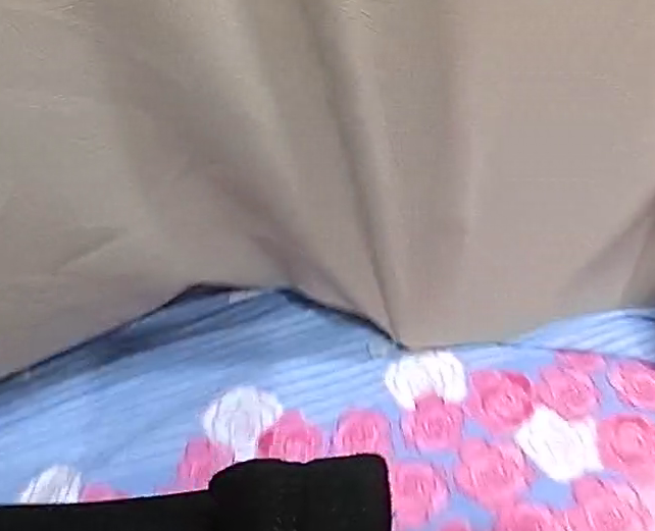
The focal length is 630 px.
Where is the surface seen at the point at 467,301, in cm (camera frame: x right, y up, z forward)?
(6.6, -1.5, 29.2)

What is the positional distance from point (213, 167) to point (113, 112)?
47 mm

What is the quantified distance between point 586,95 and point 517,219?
0.064 meters

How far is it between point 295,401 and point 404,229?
0.338ft

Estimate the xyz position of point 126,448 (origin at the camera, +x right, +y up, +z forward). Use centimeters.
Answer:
(-10.0, -8.8, 28.9)

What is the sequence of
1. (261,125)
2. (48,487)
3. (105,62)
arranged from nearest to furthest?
(105,62) → (261,125) → (48,487)

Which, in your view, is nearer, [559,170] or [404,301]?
[559,170]

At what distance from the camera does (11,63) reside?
179 millimetres

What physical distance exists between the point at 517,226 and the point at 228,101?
0.432 ft

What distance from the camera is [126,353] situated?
33.5 centimetres

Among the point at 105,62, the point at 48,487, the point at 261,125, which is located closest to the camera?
the point at 105,62

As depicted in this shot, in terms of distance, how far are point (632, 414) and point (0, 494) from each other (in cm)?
32.0

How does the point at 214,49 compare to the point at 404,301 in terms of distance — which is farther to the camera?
the point at 404,301

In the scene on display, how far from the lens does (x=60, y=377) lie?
1.072ft

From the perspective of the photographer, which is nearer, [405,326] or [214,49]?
[214,49]

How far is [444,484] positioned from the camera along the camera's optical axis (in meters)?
0.257

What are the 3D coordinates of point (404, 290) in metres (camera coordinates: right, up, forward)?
(0.035, -0.011, 0.285)

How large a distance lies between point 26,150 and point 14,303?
8.1 cm

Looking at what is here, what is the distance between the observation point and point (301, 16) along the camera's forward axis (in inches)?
7.72

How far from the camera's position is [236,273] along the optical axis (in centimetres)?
29.9

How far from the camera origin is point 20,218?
22.0 cm

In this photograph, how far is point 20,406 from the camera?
316 millimetres

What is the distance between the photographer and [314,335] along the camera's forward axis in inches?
13.00
